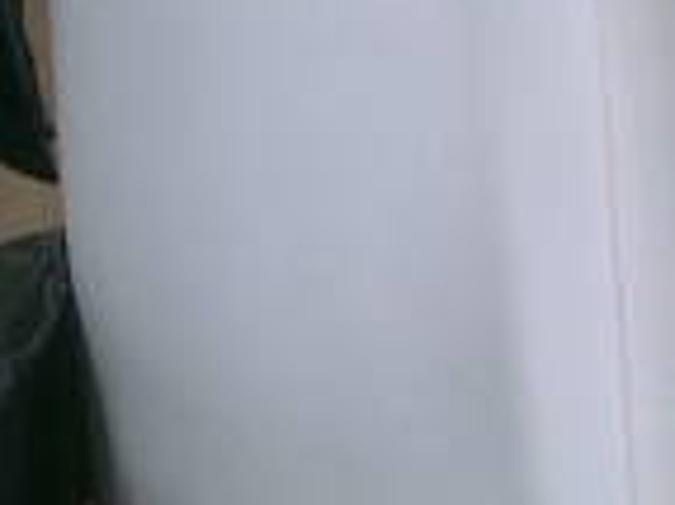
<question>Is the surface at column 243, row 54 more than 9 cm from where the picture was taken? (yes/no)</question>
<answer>No</answer>
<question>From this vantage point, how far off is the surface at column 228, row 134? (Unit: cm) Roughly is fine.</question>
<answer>Approximately 7 cm</answer>
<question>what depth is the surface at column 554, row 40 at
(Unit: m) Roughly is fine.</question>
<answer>Approximately 0.07 m</answer>
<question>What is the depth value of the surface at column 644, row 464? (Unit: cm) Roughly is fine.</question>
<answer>Approximately 7 cm</answer>
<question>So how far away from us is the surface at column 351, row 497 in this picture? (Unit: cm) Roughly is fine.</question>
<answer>Approximately 7 cm</answer>
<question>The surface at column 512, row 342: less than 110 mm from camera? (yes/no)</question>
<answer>Yes</answer>
